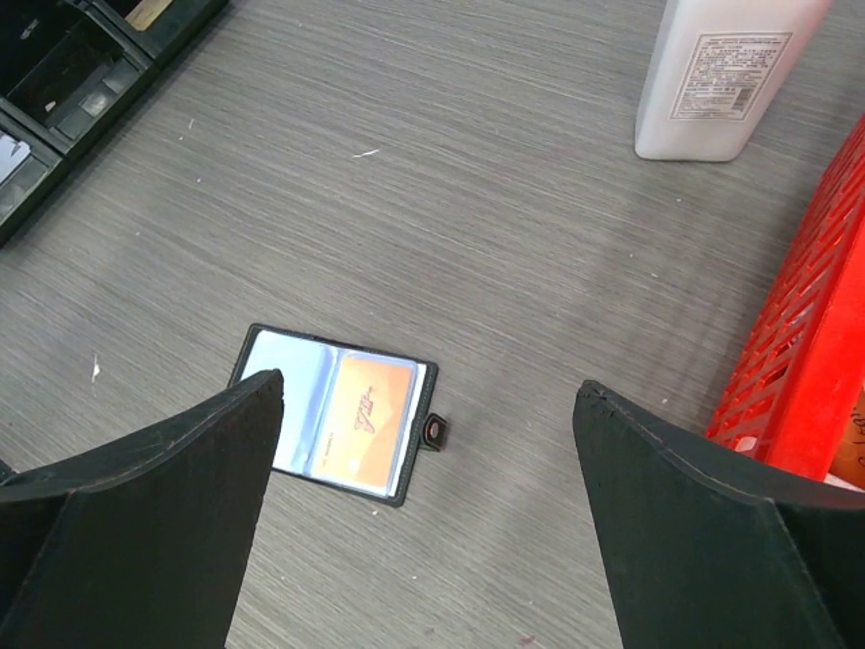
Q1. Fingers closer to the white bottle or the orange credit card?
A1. The orange credit card

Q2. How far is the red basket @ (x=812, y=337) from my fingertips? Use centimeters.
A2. Approx. 11.0 centimeters

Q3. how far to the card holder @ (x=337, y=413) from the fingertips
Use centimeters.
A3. Approx. 24.6 centimeters

